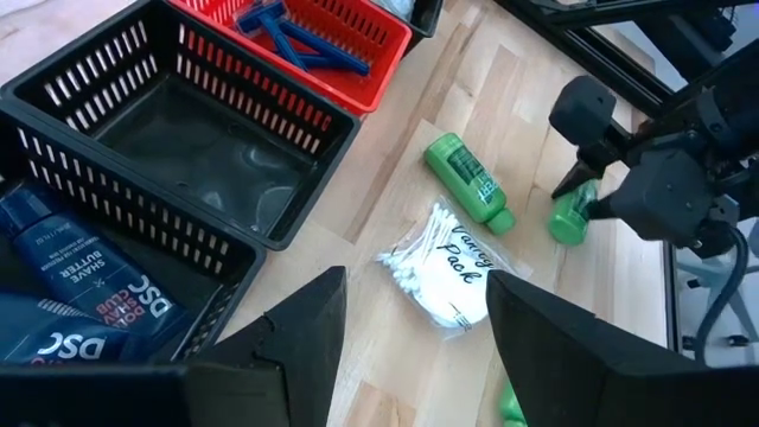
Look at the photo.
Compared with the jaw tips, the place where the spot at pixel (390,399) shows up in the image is lower.
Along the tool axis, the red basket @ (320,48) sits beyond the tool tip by 25.6 cm.
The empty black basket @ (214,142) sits 21.9 cm from the gripper's fingertips.
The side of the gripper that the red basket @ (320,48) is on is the left.
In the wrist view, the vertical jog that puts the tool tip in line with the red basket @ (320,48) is 8.0 cm up.
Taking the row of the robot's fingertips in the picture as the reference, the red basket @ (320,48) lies above it.
